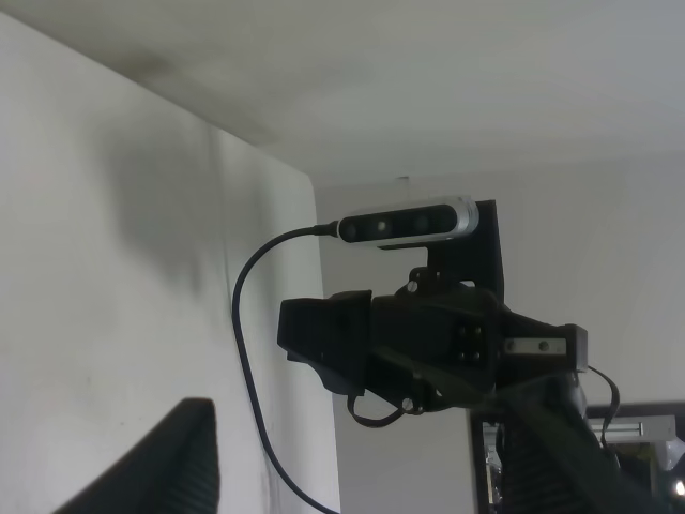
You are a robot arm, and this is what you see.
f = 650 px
The distance between the camera and the spot at pixel x=293, y=165 comes out to 75 centimetres.
The spot at pixel x=161, y=490 appears at a camera distance of 9 centimetres.
The camera sees the spot at pixel x=85, y=164 at a depth of 32 centimetres.
In camera coordinates, the spot at pixel x=145, y=281 has a depth of 36 centimetres.
